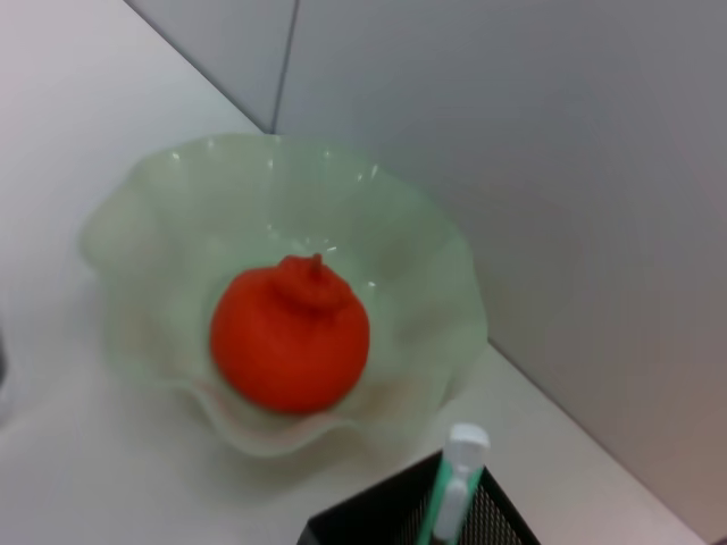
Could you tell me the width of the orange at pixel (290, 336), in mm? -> Best guess: 85 millimetres.
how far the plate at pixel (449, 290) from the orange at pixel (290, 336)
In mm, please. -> 105 millimetres or so.
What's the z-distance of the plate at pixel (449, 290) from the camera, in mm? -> The plate at pixel (449, 290) sits about 399 millimetres away.
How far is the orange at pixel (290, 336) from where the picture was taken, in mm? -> Maybe 343 millimetres.
